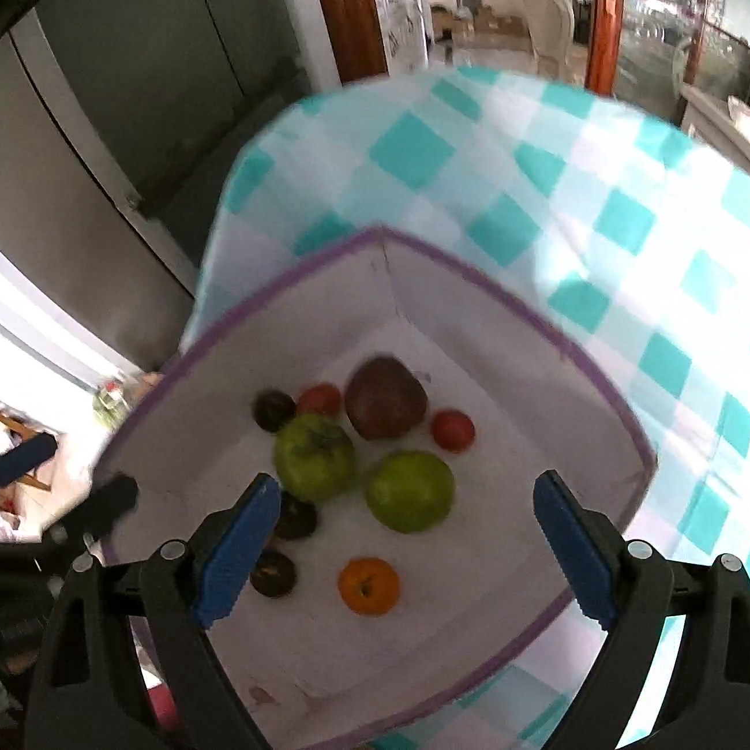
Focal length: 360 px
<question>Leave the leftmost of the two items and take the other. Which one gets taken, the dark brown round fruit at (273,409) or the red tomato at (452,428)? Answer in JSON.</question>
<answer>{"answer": "the red tomato"}</answer>
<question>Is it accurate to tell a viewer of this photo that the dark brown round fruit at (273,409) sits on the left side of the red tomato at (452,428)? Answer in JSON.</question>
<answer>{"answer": "yes"}</answer>
